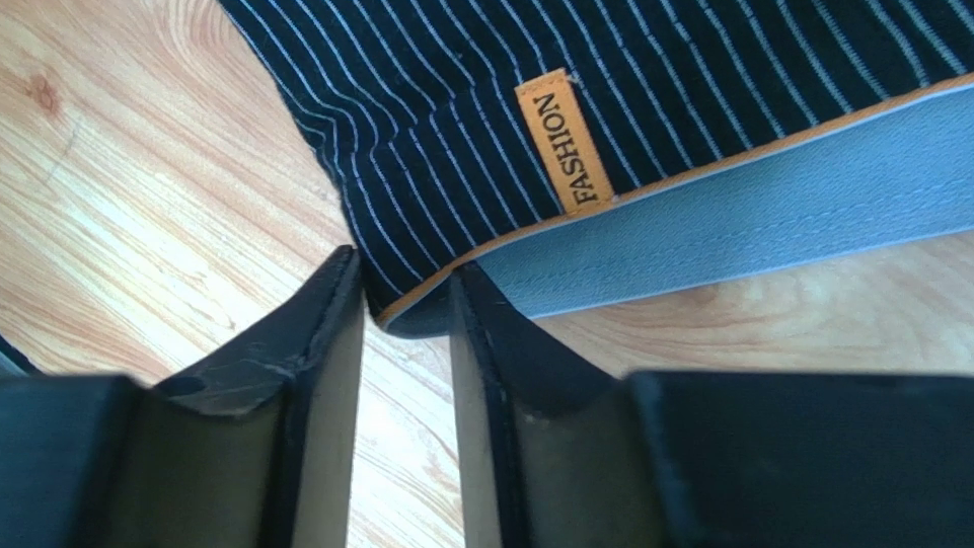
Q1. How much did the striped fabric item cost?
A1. Can't tell from the photo.

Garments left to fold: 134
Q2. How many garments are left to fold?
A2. 134 garments

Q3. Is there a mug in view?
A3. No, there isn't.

Q4. Can u tell how long the small orange tag at (567, 142) is
Use a full sentence.
A4. Tip to tip, the small orange tag at (567, 142) measures about 2.8 centimeters.

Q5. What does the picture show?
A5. A gripper's two dark fingers are at the corner of a dark fabric item with pale stripes, a blue inside and an orange-brown tag, on a wood-grain surface.

